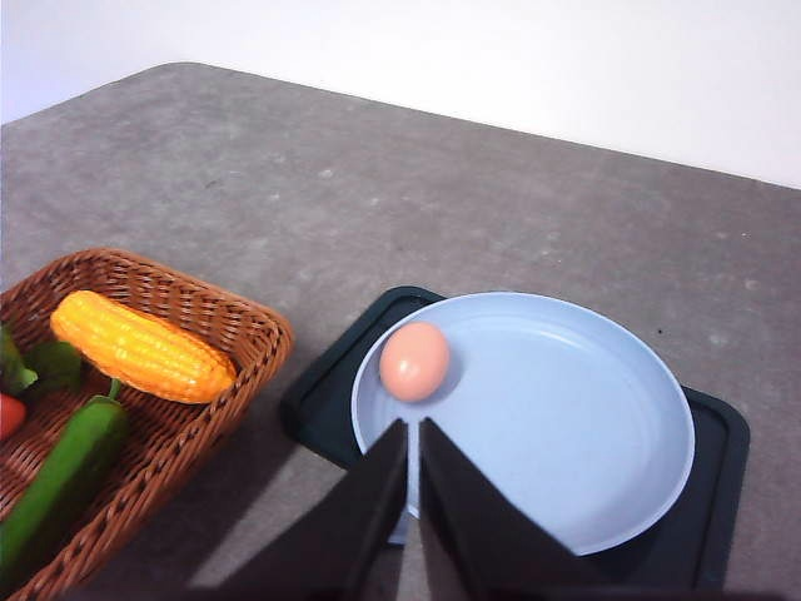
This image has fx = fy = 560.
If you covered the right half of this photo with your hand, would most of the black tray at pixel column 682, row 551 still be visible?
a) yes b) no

b) no

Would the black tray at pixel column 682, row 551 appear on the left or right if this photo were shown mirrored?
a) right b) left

b) left

